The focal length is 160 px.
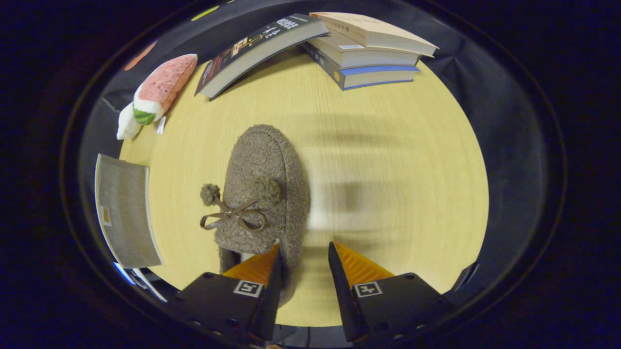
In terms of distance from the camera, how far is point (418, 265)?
0.140m

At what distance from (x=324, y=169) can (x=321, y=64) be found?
0.719ft

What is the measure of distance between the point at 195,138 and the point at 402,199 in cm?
32.7

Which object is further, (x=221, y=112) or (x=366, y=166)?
(x=221, y=112)

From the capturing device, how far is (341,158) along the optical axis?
0.180 m

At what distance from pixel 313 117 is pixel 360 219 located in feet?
0.519

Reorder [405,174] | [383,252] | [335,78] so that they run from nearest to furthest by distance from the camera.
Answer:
[383,252]
[405,174]
[335,78]

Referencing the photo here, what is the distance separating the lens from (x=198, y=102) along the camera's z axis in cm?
22.2

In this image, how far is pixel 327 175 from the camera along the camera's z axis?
6.90 inches

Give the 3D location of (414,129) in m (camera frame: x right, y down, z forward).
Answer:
(0.146, -0.081, 0.185)

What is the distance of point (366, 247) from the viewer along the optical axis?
15.3 centimetres

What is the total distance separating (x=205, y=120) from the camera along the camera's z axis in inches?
8.14

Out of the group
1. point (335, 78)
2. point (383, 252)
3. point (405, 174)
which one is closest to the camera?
point (383, 252)

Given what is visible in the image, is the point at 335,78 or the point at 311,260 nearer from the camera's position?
the point at 311,260

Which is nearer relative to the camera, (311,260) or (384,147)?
(311,260)

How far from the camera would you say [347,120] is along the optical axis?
0.191 meters

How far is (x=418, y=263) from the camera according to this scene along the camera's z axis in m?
0.141

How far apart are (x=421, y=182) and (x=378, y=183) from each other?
0.065 m

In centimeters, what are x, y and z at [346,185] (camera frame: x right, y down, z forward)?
(3.5, 1.0, 17.2)

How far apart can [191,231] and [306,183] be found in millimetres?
195

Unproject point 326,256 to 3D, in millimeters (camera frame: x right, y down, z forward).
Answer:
(13, 102, 153)

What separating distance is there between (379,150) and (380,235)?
0.386 feet

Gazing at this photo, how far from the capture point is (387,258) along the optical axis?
148mm
